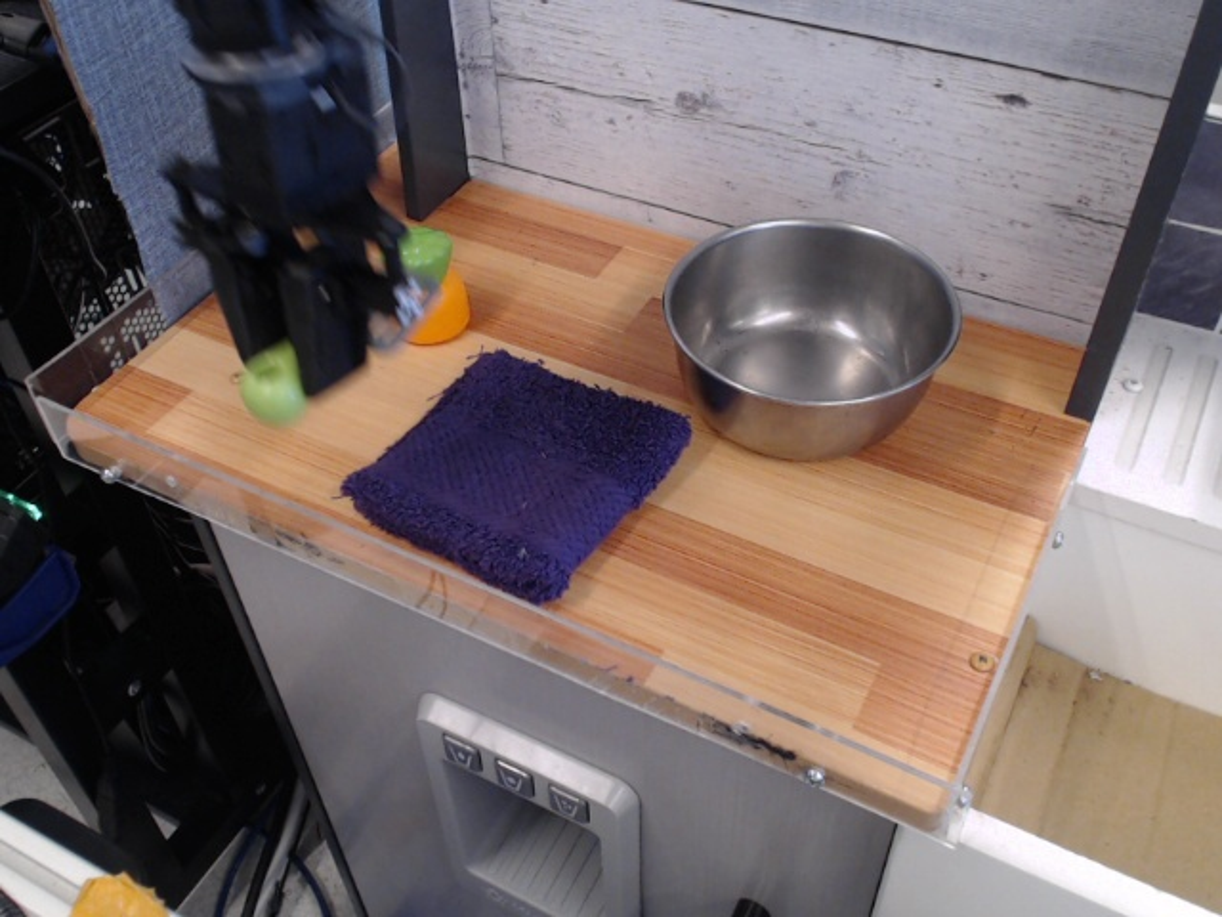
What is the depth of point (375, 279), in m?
0.362
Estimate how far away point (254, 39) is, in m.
0.334
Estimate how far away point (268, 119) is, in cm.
34.3
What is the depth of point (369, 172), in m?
0.385
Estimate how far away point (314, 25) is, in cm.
35.8
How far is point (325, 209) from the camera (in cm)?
36.2
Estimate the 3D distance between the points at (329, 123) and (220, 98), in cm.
3.3
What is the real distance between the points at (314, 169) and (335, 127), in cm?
1.5
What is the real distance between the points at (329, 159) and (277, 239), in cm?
3.7
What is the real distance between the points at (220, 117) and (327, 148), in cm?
3.3
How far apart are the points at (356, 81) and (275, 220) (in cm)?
5.1
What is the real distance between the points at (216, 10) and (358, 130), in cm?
5.8
